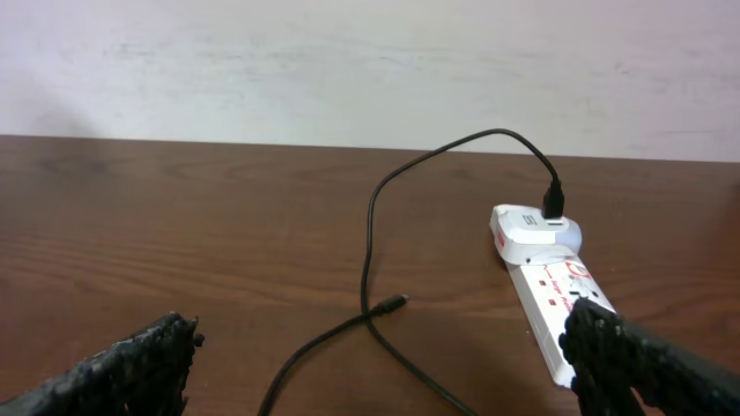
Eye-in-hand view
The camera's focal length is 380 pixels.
point [430, 289] distance from viewpoint (m) = 0.338
real distance point [231, 363] to point [430, 289] (m) = 0.174
depth difference (point [143, 276] farther than point [231, 363]) (m) = 0.075
depth of point [213, 333] (m) = 0.295
point [324, 126] camera depth (m) = 0.594
viewer distance to point [615, 140] (m) = 0.572
range to point [532, 78] (m) = 0.539
